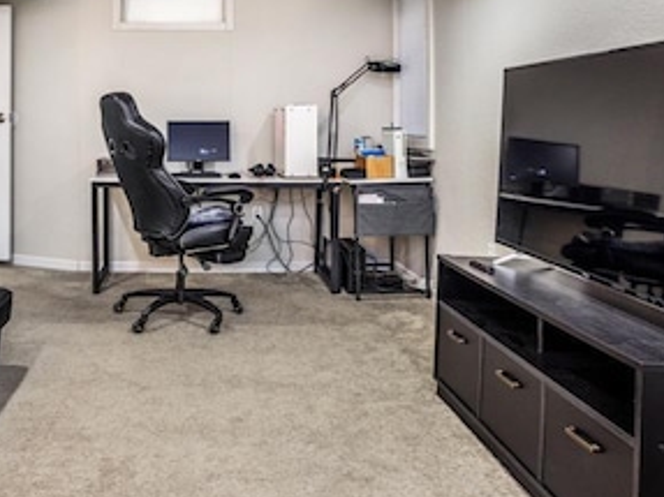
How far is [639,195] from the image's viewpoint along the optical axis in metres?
2.06

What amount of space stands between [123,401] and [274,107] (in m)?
2.94

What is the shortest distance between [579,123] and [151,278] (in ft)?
10.5

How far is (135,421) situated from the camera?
2.37 metres

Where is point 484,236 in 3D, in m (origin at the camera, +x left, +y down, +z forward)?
(-0.79, -0.07, 3.76)

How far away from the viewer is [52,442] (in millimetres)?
2154

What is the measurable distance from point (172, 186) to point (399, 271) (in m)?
2.15

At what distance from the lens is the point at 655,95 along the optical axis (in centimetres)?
199

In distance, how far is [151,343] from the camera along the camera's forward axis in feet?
10.6

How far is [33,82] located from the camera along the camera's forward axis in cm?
455

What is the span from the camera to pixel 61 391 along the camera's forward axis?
8.42 feet

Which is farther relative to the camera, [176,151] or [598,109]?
[176,151]

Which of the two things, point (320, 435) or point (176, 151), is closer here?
point (320, 435)

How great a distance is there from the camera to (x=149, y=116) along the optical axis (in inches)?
186

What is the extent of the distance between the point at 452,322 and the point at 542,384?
64 centimetres

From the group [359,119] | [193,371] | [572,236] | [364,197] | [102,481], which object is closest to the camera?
[102,481]

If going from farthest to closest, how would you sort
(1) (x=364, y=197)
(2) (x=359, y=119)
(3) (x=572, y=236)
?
(2) (x=359, y=119)
(1) (x=364, y=197)
(3) (x=572, y=236)

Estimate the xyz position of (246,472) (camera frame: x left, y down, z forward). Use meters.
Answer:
(0.29, 0.71, 2.11)

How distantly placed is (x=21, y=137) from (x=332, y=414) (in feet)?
11.2

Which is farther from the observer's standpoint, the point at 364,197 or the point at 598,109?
the point at 364,197

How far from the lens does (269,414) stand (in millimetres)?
2543

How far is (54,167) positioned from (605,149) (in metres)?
3.84

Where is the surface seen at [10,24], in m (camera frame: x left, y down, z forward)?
(2.39, -1.67, 4.38)
